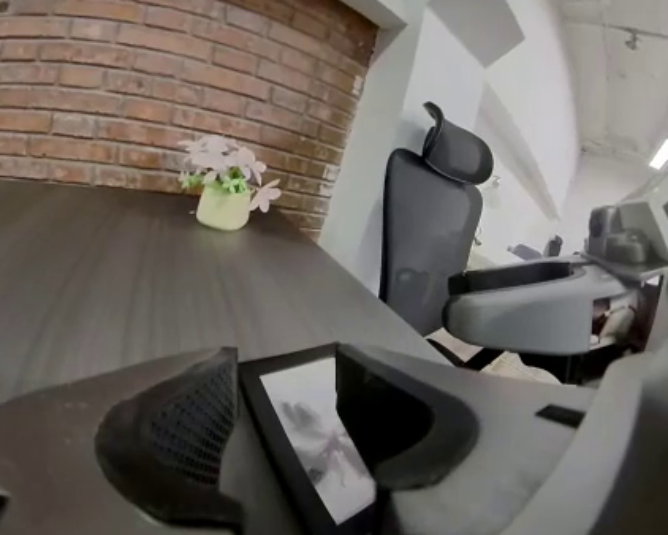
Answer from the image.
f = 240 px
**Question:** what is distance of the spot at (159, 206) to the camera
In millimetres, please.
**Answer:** 421 millimetres

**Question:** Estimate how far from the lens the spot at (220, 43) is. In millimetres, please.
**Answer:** 383 millimetres

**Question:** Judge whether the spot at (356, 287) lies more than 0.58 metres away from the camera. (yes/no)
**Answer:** no

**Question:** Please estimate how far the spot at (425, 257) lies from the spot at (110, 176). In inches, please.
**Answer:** 33.0 inches

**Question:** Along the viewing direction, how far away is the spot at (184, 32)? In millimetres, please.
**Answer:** 321 millimetres

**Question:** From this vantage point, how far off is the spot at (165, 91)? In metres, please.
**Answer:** 0.375 metres

